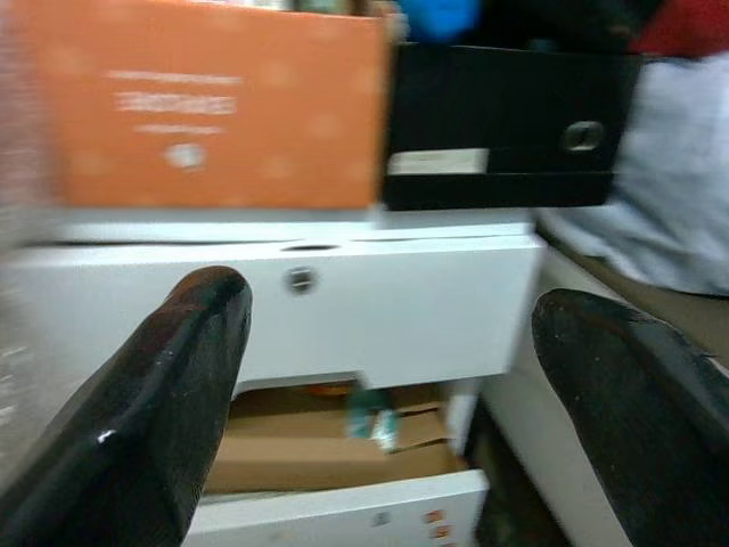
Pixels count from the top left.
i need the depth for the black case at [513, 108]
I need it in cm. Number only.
34.0

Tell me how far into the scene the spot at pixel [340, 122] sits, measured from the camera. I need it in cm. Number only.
32.9

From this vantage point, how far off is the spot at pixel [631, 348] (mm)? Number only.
70

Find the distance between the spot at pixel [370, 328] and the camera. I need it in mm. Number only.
408

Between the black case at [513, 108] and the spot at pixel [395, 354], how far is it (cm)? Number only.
23.0

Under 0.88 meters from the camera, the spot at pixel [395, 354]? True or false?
true

